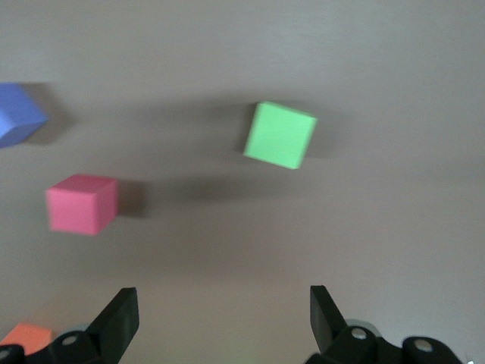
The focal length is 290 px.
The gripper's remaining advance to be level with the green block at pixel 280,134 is 17.4 centimetres.
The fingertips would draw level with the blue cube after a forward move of 20.7 centimetres.
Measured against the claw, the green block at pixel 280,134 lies right.
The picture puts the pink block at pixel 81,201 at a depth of 36.9 centimetres.
